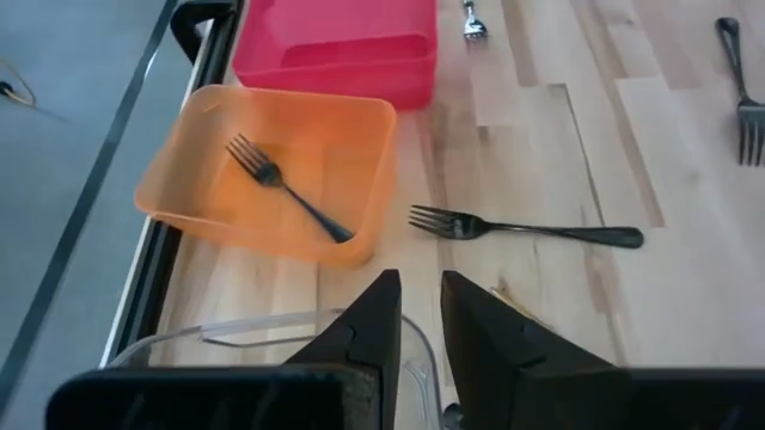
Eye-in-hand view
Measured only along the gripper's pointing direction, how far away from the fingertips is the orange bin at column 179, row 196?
Around 0.216 metres

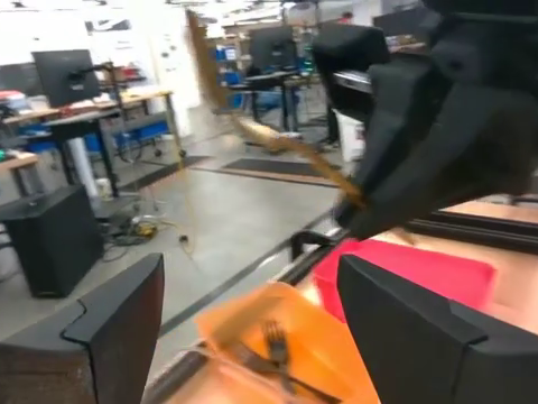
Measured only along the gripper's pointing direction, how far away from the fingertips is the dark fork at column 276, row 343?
Around 0.266 metres

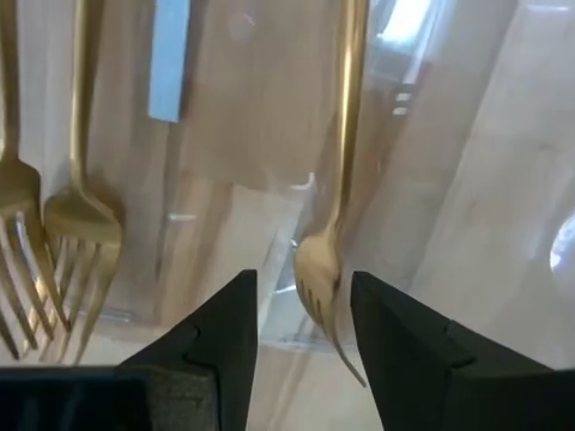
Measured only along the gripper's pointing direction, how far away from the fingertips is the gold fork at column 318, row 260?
Around 0.027 metres

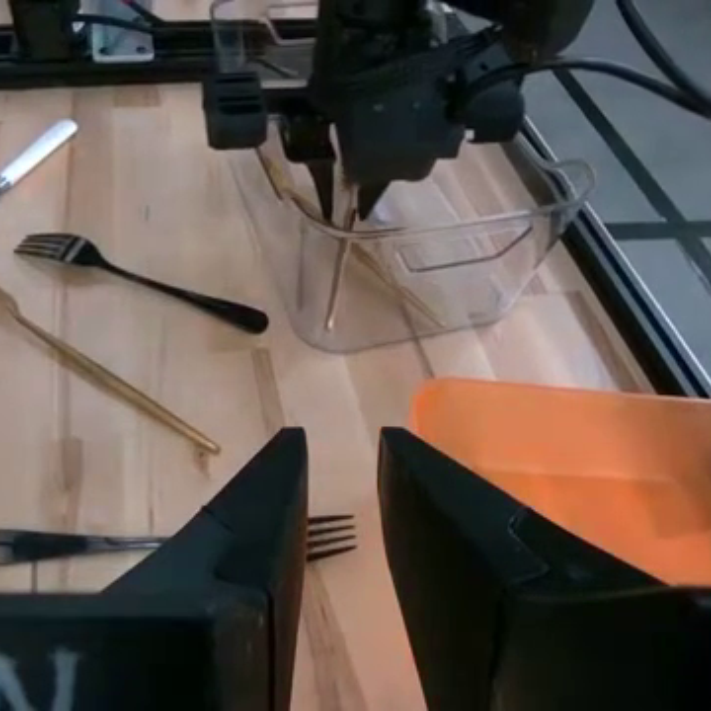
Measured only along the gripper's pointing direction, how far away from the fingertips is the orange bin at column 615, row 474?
Around 0.203 metres

